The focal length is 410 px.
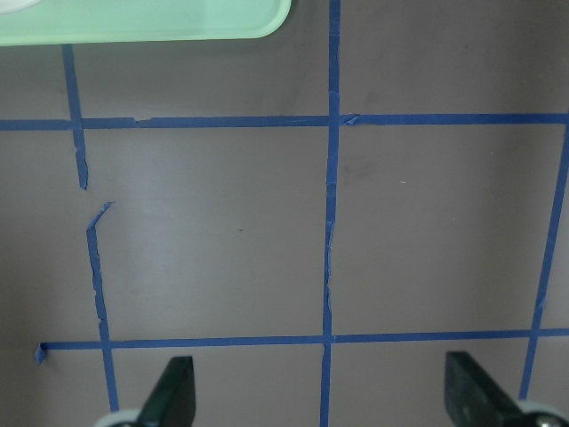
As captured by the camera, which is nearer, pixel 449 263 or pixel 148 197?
pixel 148 197

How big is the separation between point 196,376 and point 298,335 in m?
0.126

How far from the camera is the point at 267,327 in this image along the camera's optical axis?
1.501ft

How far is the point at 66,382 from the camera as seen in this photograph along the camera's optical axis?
46.6cm

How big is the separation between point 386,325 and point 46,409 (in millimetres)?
403

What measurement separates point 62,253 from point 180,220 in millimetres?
127

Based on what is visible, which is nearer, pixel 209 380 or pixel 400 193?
pixel 400 193

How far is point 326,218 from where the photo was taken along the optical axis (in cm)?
42.6

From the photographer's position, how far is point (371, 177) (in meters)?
0.416

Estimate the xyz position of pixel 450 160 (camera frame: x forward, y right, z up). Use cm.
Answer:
(41.5, 16.5, 5.5)

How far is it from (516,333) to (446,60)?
315mm

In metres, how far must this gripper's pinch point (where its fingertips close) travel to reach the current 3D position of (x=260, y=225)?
0.272

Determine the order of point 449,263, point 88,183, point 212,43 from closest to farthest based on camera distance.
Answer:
point 212,43 < point 88,183 < point 449,263

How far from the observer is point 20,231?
41.7 cm

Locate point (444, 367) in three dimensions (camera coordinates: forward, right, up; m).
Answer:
(0.481, 0.185, -0.178)

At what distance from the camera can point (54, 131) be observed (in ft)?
1.284

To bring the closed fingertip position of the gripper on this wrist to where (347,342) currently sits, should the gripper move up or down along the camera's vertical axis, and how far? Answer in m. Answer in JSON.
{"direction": "down", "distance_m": 0.087}

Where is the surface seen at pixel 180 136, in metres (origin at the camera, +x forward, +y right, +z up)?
(0.398, -0.102, 0.076)

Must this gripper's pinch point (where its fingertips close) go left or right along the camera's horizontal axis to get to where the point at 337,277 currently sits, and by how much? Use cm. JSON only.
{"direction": "right", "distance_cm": 4.3}

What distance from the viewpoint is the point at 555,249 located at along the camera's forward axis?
445 mm

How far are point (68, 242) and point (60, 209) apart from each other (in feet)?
0.115

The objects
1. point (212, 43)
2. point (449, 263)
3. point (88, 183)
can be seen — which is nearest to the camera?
point (212, 43)

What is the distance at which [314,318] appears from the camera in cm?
45.6

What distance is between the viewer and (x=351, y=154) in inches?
16.10

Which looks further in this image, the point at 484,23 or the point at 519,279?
the point at 519,279

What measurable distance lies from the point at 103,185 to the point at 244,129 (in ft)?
0.494

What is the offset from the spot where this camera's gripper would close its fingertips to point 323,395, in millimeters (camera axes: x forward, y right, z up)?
(324, 32, -154)
